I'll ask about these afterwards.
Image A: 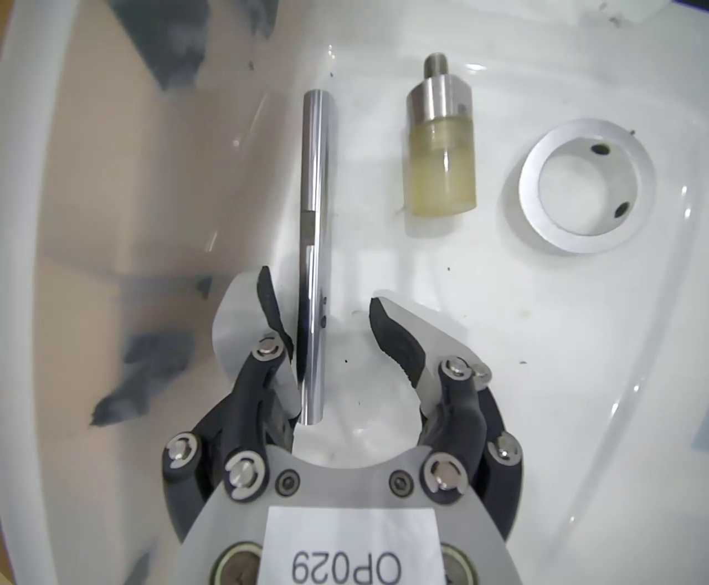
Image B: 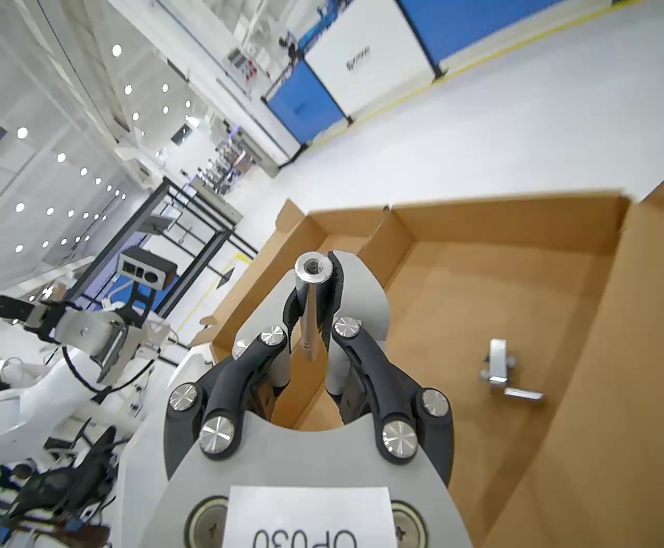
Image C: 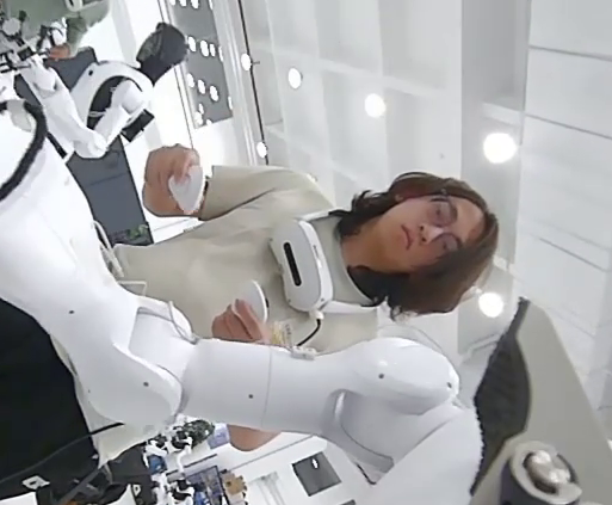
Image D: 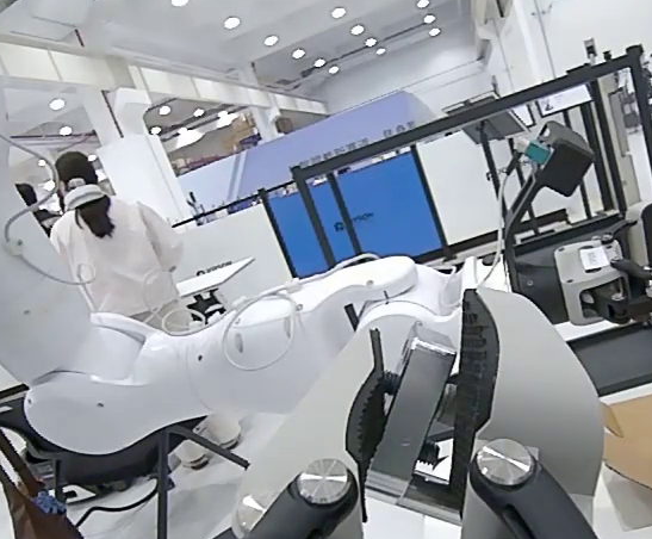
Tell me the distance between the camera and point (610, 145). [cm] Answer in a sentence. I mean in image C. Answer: From where the picture was taken, point (610, 145) is about 400.1 centimeters away.
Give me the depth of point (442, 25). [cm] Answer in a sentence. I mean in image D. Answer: As far as I can tell, point (442, 25) is 599.5 centimeters from the camera.
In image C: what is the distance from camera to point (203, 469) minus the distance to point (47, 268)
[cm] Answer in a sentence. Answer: Relative to the camera, point (203, 469) is deeper than point (47, 268) by 453.5 centimeters.
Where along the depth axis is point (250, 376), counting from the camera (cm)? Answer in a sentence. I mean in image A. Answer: From the lens, point (250, 376) is about 8.3 centimeters away.
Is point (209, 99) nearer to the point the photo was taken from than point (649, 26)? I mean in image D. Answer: No
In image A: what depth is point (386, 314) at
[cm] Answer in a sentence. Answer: Relative to the camera, point (386, 314) sits at a depth of 11.0 centimeters.
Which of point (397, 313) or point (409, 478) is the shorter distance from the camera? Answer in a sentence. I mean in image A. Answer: The nearer to the camera, of point (397, 313) and point (409, 478), is point (409, 478).
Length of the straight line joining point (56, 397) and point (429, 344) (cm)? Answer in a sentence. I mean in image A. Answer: Point (56, 397) and point (429, 344) sit about 12.0 centimeters from each other.
